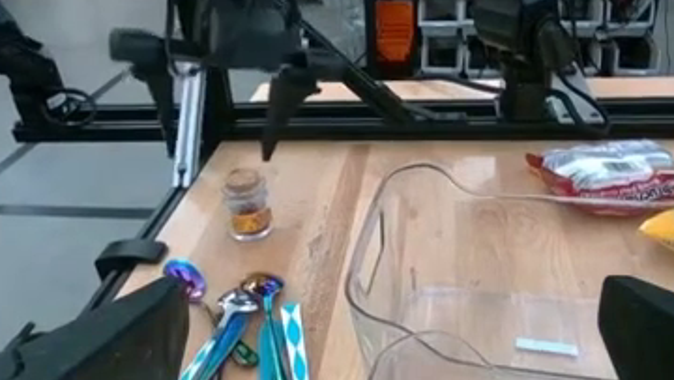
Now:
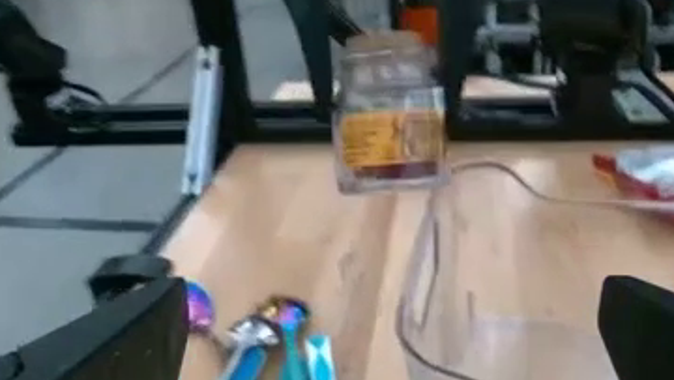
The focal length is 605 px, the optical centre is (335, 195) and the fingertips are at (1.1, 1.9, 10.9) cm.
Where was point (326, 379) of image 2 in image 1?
[297, 336]
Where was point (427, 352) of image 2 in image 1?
[376, 315]
